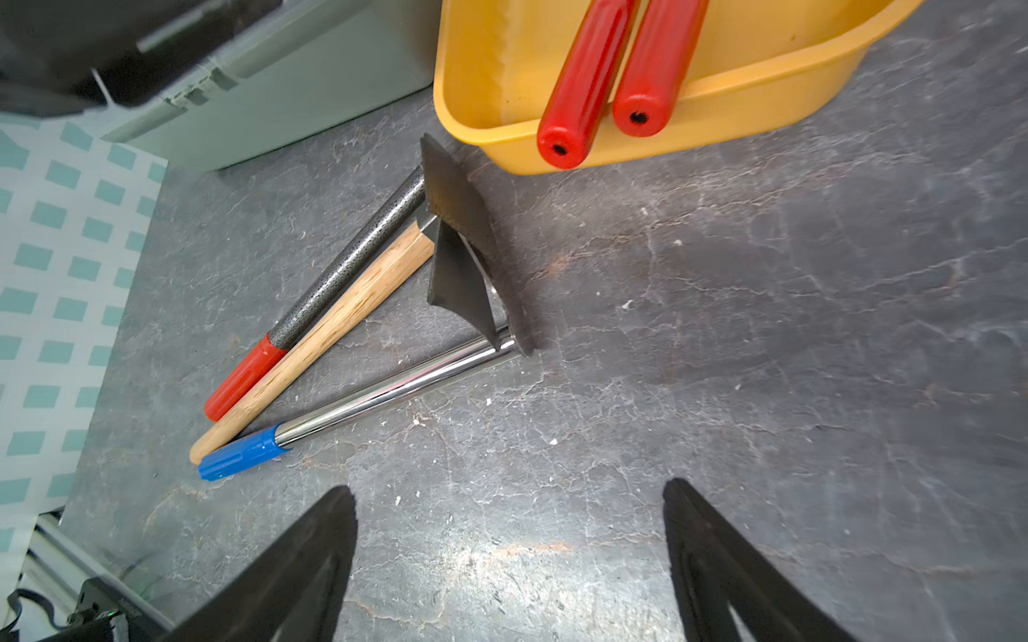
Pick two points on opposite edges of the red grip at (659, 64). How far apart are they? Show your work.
Real size: about 2.5 cm
Edges: (630, 54), (685, 73)
Apparent size = sqrt((685 - 630)^2 + (73 - 54)^2) = 58 px
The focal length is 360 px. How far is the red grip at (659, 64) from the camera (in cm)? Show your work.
Distance = focal length * real size / apparent size = 360 * 2.5 / 58 = 15.5 cm
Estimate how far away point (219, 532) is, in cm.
35.0
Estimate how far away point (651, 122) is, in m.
0.16
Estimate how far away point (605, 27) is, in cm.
17.3
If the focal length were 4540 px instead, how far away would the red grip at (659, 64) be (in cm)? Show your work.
Distance = focal length * real size / apparent size = 4540 * 2.5 / 58 = 195.7 cm
